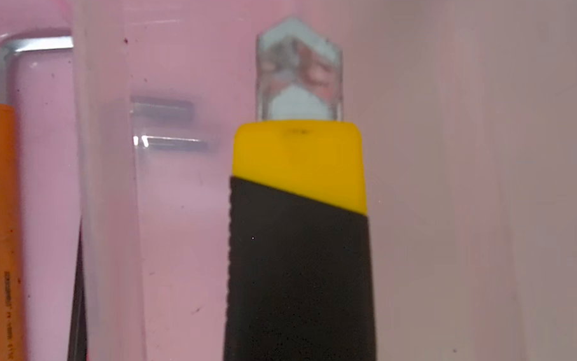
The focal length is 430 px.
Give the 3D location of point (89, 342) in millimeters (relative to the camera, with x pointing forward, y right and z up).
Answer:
(190, -89, -68)

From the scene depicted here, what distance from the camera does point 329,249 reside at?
3.32 inches

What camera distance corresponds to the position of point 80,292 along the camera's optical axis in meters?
0.193

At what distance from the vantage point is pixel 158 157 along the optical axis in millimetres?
204

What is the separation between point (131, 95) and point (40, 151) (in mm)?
48

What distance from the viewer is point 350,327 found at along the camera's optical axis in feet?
0.270

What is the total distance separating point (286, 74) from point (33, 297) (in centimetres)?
16.8

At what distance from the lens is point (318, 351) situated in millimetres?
81

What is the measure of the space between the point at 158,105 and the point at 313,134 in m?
0.139

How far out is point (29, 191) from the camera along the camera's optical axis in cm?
19.8

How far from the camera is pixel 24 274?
0.193 metres

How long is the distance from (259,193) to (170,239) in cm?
12.6

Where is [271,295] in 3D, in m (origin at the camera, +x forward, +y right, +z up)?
(0.082, -0.003, -0.021)

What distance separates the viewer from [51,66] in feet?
0.677

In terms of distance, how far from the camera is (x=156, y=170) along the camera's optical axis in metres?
0.203

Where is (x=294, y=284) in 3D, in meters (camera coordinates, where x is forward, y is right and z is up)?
(0.083, 0.001, -0.019)
